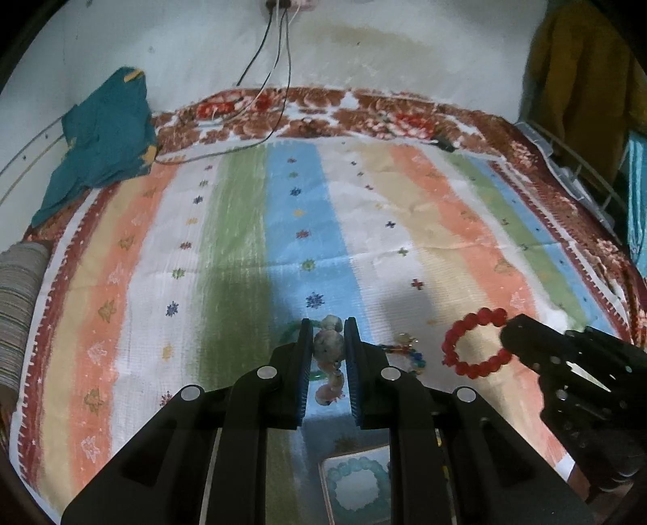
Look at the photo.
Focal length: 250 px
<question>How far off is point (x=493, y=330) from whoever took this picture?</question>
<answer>0.292 m.</answer>
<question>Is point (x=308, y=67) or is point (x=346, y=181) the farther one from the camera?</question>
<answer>Point (x=308, y=67).</answer>
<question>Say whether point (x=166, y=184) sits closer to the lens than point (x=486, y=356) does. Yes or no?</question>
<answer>No.</answer>
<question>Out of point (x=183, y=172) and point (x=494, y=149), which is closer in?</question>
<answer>Point (x=183, y=172).</answer>
